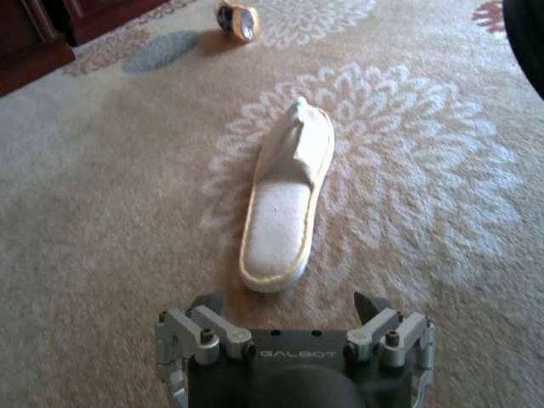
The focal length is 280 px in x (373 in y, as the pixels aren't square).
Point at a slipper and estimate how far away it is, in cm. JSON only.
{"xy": [285, 209], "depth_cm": 33.5}
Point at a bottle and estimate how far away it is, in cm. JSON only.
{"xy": [237, 19], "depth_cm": 72.7}
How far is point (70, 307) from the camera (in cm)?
33.0
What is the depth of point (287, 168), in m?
0.368
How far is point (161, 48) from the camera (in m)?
0.873
